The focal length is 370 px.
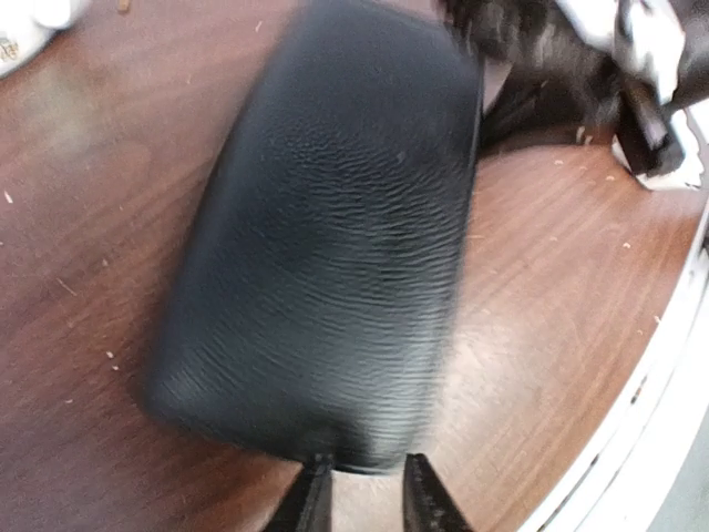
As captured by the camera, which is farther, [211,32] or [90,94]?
[211,32]

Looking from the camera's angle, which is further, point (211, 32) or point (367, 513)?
point (211, 32)

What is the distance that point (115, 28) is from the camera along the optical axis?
14.9 cm

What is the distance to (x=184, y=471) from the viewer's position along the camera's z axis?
125mm

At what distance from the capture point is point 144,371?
12.8cm

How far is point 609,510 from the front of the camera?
0.186 metres

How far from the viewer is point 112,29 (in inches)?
5.84

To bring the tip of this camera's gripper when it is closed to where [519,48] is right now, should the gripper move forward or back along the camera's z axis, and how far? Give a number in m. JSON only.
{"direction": "back", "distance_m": 0.019}

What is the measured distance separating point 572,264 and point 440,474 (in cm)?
14.8

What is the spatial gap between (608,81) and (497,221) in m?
0.103

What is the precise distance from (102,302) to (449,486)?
0.176 m

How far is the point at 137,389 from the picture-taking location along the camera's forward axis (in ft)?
0.413

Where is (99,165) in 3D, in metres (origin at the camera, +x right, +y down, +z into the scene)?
(-0.121, -0.051, 0.136)

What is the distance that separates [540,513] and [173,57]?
1.068ft

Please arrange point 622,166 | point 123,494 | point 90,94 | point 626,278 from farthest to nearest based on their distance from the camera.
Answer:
point 622,166 → point 626,278 → point 90,94 → point 123,494

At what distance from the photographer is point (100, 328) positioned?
0.125 m

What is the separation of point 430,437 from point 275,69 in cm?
19.5

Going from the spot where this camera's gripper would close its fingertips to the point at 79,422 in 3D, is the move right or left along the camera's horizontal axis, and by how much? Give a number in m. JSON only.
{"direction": "left", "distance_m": 0.118}

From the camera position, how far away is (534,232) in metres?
0.204

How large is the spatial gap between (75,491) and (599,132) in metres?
0.273

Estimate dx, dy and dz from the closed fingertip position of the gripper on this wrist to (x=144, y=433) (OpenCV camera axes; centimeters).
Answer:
(-8.9, 1.0, 3.0)

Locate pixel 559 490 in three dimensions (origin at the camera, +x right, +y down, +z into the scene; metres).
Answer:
(0.117, 0.127, 0.177)

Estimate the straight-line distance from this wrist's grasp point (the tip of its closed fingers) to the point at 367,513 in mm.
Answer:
72

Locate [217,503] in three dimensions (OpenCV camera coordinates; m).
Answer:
(-0.060, 0.093, 0.126)

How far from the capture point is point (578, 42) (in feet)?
0.238

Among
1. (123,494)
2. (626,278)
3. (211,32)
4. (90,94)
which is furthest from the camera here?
(626,278)

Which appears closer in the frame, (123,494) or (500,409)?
(123,494)
